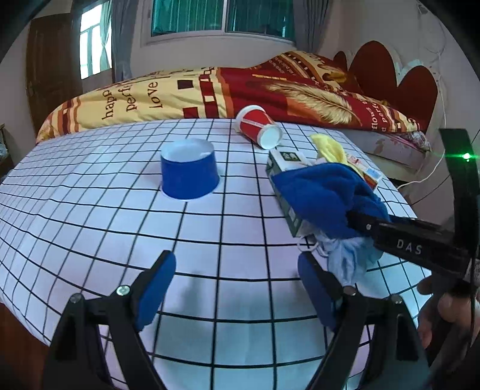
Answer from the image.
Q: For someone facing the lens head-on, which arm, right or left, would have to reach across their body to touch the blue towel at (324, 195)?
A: right
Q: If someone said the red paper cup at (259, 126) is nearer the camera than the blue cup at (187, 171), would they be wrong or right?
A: wrong
